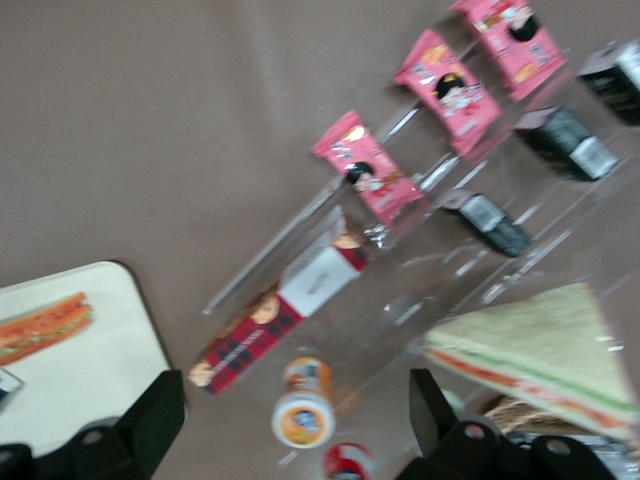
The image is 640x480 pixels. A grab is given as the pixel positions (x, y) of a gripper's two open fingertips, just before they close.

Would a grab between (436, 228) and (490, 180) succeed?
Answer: Yes

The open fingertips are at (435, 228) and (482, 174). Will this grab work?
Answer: Yes

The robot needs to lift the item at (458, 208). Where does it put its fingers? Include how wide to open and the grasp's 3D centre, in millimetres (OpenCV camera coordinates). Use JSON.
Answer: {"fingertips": [[463, 242], [501, 200]], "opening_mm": 53, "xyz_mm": [153, -18, 372]}

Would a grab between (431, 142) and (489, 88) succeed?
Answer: Yes

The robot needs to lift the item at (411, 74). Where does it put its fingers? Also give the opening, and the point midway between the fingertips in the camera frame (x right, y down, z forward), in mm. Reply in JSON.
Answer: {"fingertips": [[427, 132], [464, 62]], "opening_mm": 82, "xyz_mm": [133, -157, 420]}

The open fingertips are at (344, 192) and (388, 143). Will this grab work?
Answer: Yes

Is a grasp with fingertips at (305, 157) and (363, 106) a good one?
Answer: No

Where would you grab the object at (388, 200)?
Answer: [[345, 192], [391, 148]]

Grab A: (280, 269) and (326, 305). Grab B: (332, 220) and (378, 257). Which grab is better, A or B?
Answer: A

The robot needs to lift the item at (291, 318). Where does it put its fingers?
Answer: [[264, 284], [305, 323]]

